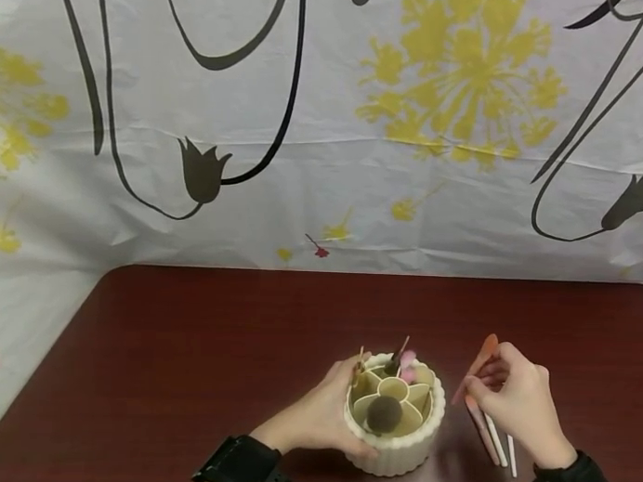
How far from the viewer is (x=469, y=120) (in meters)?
0.536

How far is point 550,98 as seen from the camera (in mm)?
479

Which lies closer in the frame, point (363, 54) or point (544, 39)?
point (544, 39)

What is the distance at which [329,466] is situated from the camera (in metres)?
0.522

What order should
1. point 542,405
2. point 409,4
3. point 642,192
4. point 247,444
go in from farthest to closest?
1. point 642,192
2. point 409,4
3. point 247,444
4. point 542,405

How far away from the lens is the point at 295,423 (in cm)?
44.3

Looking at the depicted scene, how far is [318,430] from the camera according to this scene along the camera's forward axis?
0.437m

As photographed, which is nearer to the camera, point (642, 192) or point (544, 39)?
point (544, 39)

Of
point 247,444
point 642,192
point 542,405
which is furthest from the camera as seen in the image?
point 642,192

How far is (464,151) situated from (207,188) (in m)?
0.353

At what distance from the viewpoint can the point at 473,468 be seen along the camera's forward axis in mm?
500

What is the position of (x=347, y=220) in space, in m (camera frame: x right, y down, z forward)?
(0.043, -0.036, 0.692)

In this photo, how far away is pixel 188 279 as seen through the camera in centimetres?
82.9

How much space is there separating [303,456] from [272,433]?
12.7cm

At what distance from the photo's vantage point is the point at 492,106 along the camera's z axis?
0.506 m

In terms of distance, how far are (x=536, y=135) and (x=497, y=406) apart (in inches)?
14.33

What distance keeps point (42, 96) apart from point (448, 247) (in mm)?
561

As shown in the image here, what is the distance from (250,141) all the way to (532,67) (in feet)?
1.136

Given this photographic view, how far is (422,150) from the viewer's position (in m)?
0.582

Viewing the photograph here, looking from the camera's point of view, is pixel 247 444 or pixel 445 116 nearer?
pixel 247 444

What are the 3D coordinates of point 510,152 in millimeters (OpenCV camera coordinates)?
(245, -130, 542)

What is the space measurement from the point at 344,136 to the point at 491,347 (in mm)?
349

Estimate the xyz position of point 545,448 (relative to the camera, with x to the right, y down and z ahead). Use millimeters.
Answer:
(189, 197, 333)
